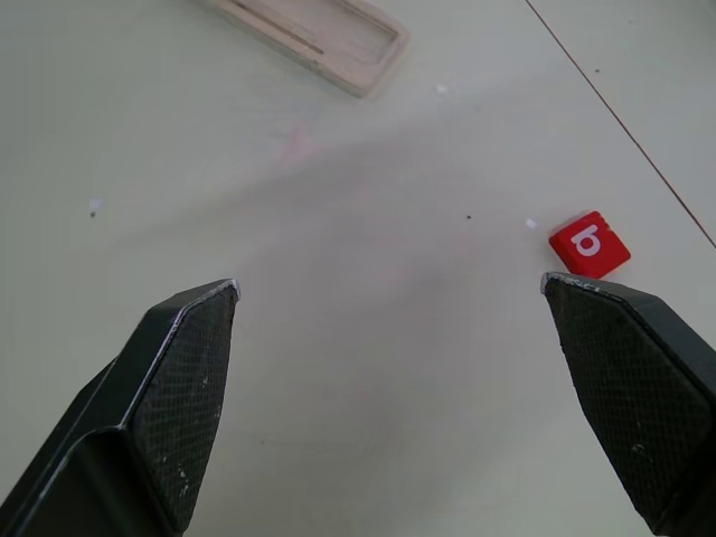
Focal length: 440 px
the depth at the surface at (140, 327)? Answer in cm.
7.0
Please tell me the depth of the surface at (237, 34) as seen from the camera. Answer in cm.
23.3
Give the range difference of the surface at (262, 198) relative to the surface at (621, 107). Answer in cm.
-5.3
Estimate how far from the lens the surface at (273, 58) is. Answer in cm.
23.0
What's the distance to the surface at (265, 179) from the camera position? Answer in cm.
20.2
